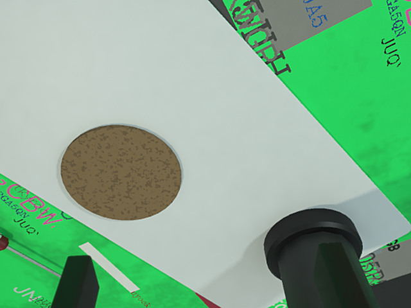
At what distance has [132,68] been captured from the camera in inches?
10.73

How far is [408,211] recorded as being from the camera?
36.6 cm

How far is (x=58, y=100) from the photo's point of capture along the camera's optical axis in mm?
285

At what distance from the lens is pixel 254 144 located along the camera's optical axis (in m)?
0.313

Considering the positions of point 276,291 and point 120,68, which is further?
point 276,291

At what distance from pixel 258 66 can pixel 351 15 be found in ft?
0.224

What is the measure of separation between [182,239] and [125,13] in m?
0.213

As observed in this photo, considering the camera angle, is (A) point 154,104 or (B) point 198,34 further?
(A) point 154,104

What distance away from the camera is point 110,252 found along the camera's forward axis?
38.6 centimetres

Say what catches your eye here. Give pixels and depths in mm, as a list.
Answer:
- screwdriver [5,245]: 359 mm
- coaster [121,172]: 320 mm

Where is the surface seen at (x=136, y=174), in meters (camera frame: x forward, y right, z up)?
(0.322, -0.057, -0.017)

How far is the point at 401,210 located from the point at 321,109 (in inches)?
5.65

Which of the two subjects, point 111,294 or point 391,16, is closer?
point 391,16

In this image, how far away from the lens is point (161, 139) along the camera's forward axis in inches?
12.11

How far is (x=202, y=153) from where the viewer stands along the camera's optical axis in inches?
12.46

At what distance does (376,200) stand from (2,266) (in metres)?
0.365

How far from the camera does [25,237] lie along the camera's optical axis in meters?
0.369

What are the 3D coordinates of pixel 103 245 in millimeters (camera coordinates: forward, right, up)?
(379, -98, -88)
